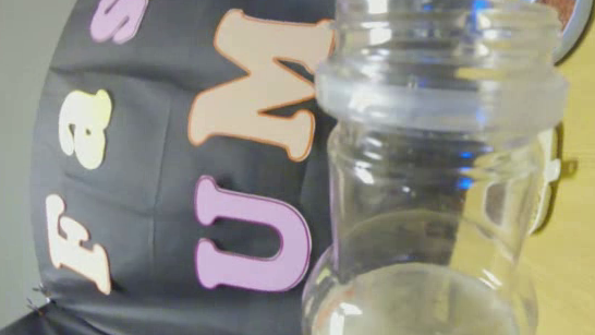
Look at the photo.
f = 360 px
The spot at pixel column 206, row 254 appears at a camera distance of 867 millimeters.
Looking through the camera, the spot at pixel column 189, row 25 is about 851 millimeters away.
Taking the spot at pixel column 420, row 314 as the reference, the spot at pixel column 194, row 37 is farther away by 777 millimeters.
In the real scene, the spot at pixel column 194, row 18 and the spot at pixel column 194, row 37 are separated by 68 millimeters, point to point.
Measured from the camera, the spot at pixel column 192, row 208 is 867 millimeters away.
